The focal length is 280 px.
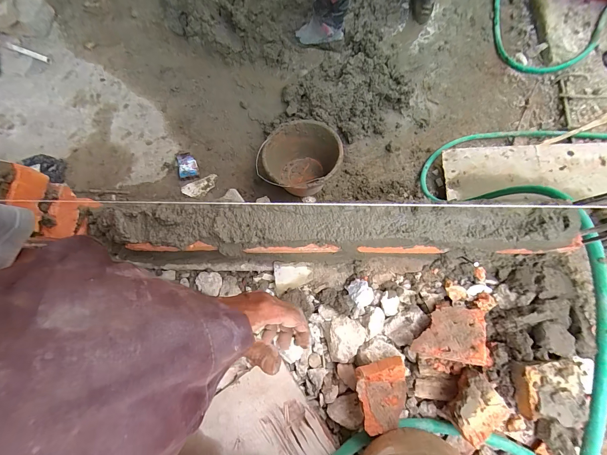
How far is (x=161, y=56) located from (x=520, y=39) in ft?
4.685

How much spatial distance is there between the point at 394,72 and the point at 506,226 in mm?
851

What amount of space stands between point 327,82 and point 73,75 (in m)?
1.021

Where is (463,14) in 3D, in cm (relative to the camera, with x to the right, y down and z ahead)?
(64.0, -85.3, 111.3)

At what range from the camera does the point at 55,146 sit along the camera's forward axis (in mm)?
1041

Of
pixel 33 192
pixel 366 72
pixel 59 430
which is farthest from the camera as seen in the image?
pixel 366 72

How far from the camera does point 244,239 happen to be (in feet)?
1.345

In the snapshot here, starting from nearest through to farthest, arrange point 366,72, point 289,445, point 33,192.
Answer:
point 33,192
point 289,445
point 366,72

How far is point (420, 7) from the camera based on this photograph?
1052mm

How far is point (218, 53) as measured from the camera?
1116 mm

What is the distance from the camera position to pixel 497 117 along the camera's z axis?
1.027 meters

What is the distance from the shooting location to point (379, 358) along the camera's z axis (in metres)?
0.449

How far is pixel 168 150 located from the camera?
1.037m

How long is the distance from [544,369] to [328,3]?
1.023 meters

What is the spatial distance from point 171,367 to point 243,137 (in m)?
1.039

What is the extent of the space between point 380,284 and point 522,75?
1.100m

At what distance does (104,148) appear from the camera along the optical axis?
3.390 ft

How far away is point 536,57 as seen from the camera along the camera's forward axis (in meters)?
1.038

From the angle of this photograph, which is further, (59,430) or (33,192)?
(33,192)

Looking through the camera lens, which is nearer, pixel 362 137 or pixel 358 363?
pixel 358 363

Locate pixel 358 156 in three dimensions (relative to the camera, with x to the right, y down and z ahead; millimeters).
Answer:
(200, -258, 1006)

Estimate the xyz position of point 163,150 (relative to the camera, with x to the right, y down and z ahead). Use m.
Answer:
(-0.524, -0.289, 1.039)
